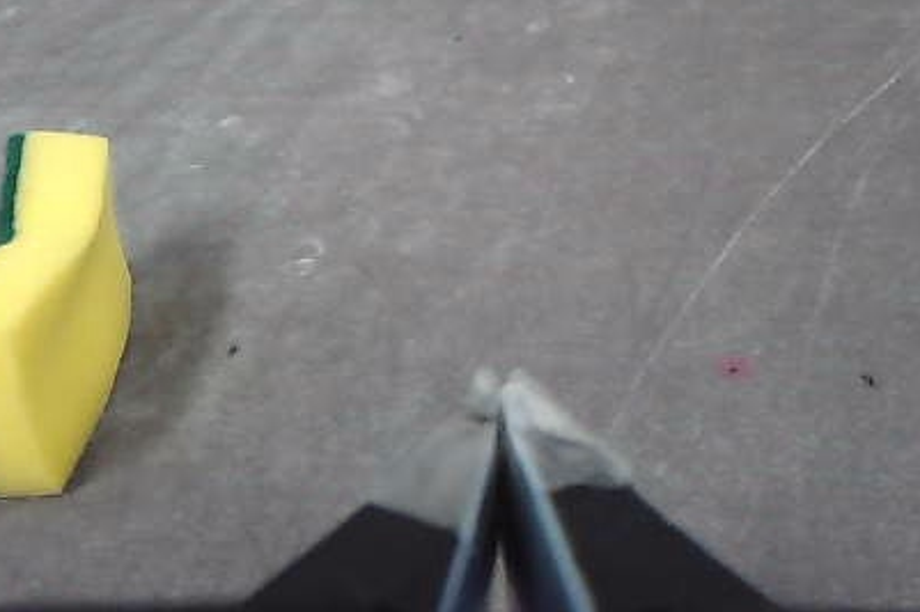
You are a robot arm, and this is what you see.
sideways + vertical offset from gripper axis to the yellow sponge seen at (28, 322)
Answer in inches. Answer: You'd move 4.7in to the left and 2.0in down.
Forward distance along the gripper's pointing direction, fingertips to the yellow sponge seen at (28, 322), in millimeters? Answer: About 121mm along the axis.
